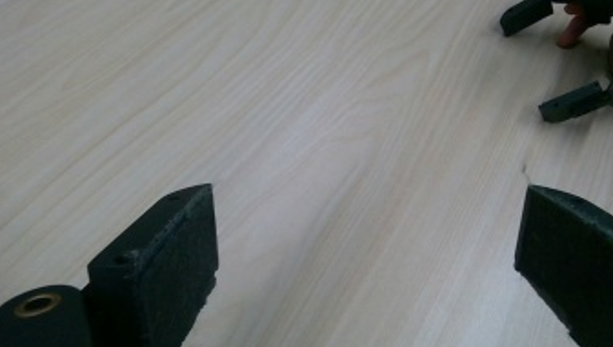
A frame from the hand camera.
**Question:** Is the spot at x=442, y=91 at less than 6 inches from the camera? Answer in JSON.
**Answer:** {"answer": false}

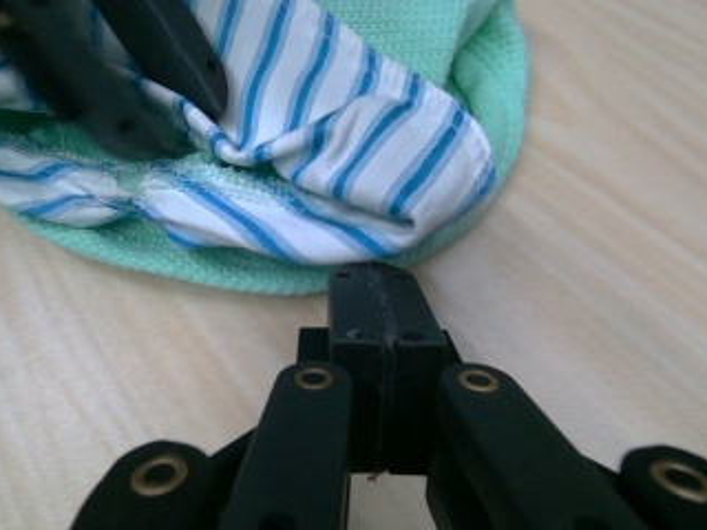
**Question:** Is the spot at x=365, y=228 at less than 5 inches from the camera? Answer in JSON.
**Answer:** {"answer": true}

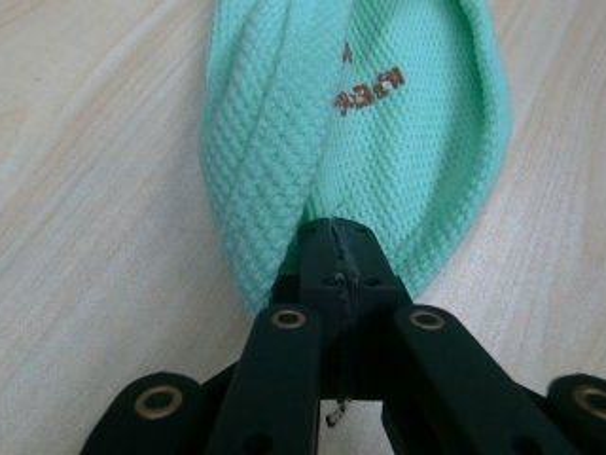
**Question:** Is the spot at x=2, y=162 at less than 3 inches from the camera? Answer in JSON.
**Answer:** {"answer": false}

